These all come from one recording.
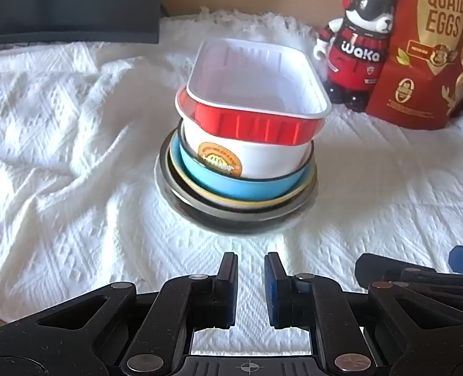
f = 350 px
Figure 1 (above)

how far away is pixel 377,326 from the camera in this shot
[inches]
I'd say 3.2 in.
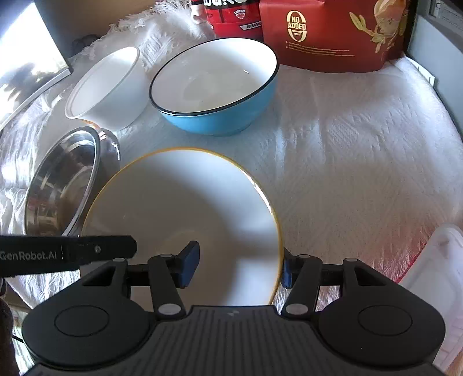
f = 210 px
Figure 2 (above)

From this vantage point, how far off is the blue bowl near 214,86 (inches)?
Somewhere near 9.9 in.
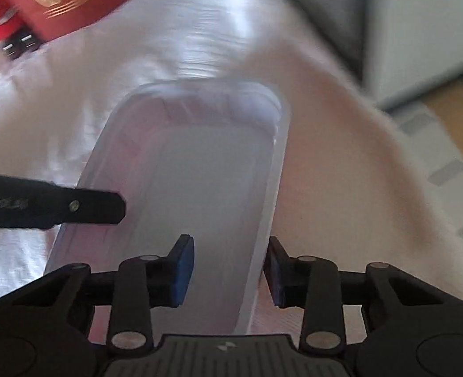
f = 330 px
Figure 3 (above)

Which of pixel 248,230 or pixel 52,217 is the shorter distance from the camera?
The closer one is pixel 52,217.
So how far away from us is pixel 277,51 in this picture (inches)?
Close to 8.7 in.
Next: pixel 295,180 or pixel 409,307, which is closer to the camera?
Going with pixel 409,307.
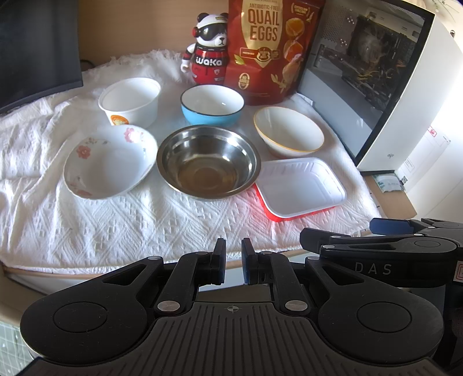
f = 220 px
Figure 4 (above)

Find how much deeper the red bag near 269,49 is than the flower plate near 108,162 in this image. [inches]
The gap is 2.9 in.
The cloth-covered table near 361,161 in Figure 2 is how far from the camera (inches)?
8.0 in, roughly.
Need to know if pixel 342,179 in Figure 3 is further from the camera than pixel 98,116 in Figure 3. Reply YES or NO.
NO.
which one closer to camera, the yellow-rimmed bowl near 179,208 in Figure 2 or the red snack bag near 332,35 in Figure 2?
The yellow-rimmed bowl, by the look of it.
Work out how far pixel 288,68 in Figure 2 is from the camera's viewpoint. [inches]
10.6 in, roughly.
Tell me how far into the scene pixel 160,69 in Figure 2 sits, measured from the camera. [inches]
Pixel 160,69 in Figure 2 sits about 8.5 in away.
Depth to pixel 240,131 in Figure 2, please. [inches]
9.6 in or so.
